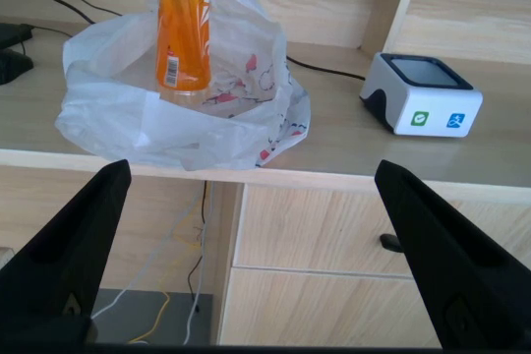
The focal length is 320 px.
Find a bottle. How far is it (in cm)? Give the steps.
Position in the image: (183, 62)
Opposite edges: (157, 53), (208, 53)
Size in the image = 208 - 157 = 51 px
Real size ≈ 6.0 cm
Depth = focal length · real size / size in the image = 320 · 6.0 / 51 = 37.6 cm
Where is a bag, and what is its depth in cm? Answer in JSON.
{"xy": [112, 47], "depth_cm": 32.9}
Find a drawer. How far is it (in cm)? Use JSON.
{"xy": [289, 309], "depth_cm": 44.4}
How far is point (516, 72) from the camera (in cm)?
67.6
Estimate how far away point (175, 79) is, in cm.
38.4
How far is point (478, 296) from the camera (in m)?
0.07
